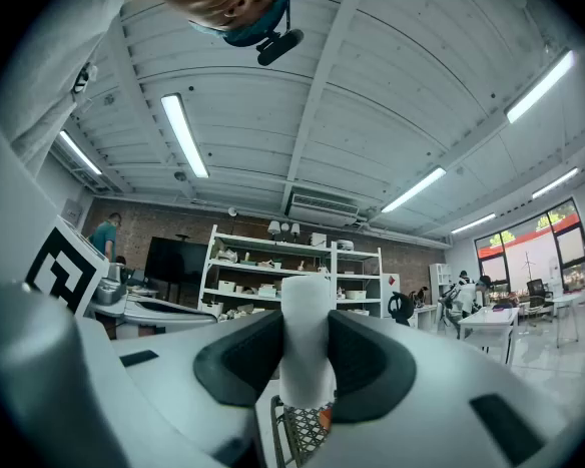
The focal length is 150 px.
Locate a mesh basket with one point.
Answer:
[306, 427]

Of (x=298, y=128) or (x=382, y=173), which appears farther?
(x=382, y=173)

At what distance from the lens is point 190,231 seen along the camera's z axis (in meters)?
2.90

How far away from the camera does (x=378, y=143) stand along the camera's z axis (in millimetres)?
1581

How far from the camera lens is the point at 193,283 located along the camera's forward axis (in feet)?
7.33

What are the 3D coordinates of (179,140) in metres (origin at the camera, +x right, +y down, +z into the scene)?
(-1.323, -1.074, 1.388)

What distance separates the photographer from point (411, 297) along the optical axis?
2806 millimetres

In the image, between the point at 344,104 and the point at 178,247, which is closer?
the point at 344,104

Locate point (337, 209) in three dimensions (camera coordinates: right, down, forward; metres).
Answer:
(0.817, -0.448, 2.682)

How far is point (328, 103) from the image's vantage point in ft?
4.14

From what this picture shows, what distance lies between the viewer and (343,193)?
8.090 feet

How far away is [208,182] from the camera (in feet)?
9.02

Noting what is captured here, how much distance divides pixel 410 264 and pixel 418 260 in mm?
411

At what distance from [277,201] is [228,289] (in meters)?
1.95

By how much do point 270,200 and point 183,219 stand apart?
77.52 inches

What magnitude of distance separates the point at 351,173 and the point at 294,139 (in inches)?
40.69

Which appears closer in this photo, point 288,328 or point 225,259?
point 288,328

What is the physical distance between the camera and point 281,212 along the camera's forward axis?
10.602ft
